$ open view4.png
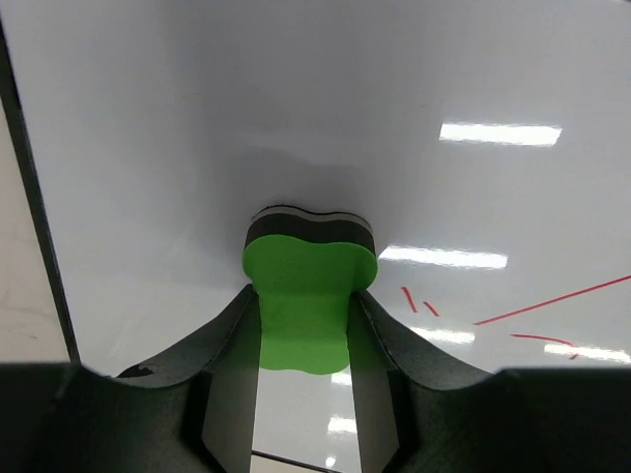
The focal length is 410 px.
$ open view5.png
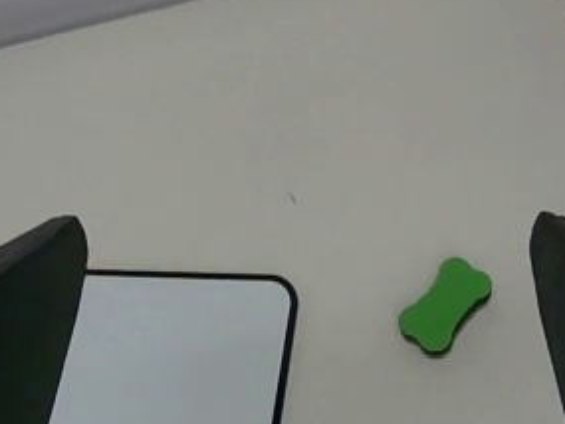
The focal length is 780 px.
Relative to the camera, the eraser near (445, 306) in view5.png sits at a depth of 22.3 inches.
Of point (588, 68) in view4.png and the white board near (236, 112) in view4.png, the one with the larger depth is the white board near (236, 112) in view4.png.
